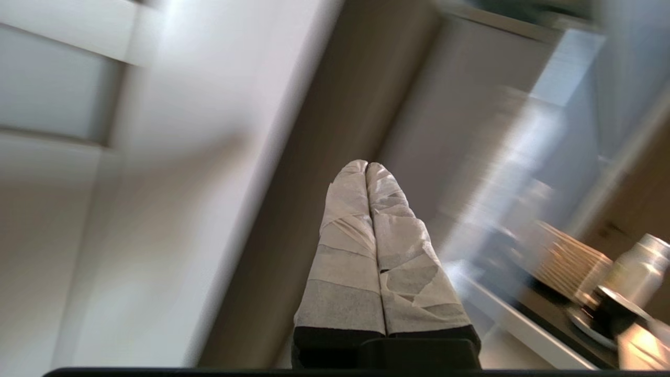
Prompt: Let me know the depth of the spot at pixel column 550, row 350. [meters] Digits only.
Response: 0.670

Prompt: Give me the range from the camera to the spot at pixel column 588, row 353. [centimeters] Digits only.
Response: 66.6

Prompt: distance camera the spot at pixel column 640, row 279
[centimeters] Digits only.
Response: 90.7

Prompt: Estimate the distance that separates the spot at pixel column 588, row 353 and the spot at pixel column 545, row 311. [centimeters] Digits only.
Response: 10.8

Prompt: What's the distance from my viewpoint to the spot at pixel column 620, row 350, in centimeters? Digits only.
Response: 73.1

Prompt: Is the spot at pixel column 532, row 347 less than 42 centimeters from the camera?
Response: nope

